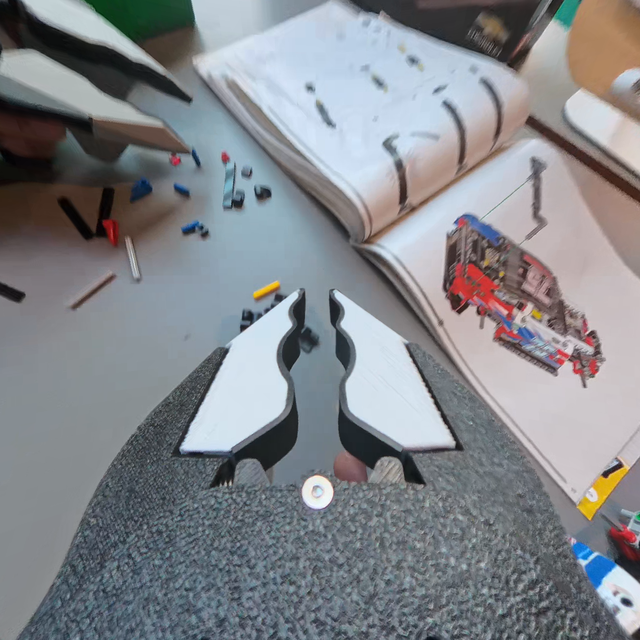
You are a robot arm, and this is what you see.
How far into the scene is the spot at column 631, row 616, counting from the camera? approximately 5.3 inches
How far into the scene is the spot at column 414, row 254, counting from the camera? approximately 8.1 inches
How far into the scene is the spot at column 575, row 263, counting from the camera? approximately 9.3 inches
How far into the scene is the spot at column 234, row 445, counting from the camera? approximately 2.5 inches
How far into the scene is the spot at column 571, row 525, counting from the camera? approximately 7.4 inches
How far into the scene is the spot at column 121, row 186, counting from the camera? approximately 9.5 inches
